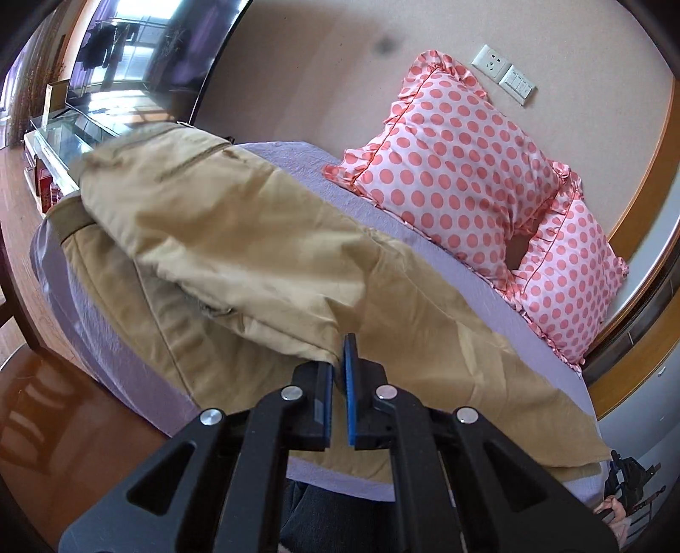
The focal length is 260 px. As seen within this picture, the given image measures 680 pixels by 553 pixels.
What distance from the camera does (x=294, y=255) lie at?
0.479 ft

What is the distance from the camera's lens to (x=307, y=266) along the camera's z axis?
0.14 metres

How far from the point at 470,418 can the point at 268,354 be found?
0.11 meters

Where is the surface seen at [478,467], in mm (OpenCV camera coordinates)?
(33, 45, 44)

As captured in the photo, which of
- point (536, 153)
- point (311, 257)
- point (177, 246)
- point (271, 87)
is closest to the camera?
point (177, 246)

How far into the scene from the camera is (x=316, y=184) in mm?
394

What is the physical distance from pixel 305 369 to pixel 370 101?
2.207 ft

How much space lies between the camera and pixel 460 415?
6.3 cm

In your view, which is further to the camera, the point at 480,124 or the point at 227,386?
the point at 480,124

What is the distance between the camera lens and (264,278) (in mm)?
121

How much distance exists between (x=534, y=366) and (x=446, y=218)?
336 millimetres

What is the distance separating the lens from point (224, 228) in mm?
129

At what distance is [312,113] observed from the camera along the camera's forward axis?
23.70 inches

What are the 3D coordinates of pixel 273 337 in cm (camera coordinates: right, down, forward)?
(-2.8, 2.5, 10.6)

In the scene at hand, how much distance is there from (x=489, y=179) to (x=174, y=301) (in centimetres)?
59.1

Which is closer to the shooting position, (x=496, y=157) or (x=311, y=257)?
(x=311, y=257)

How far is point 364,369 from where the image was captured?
91 millimetres
